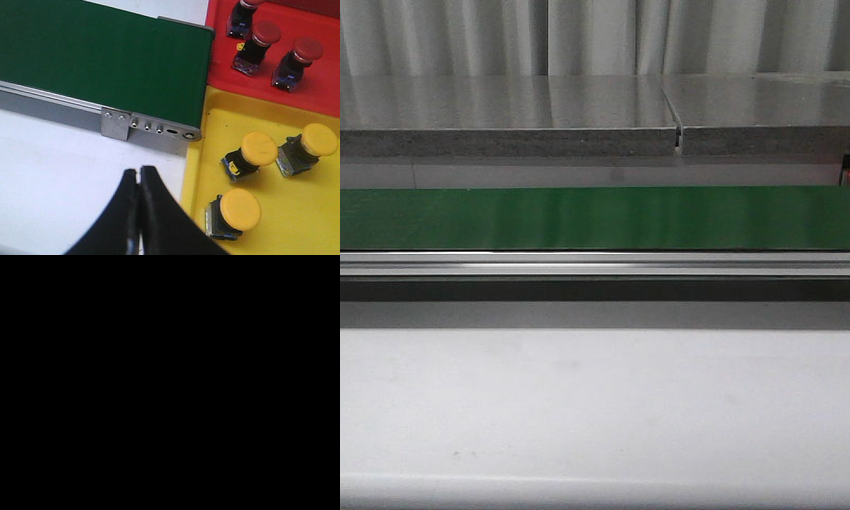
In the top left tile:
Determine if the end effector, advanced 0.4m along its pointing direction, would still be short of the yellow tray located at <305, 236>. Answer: no
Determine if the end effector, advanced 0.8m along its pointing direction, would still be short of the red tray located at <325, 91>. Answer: no
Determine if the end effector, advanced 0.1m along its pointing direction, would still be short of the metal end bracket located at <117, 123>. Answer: yes
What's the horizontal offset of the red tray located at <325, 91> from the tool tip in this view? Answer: right by 10.6in
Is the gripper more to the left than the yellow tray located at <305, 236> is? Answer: yes
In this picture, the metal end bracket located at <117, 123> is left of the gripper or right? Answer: left
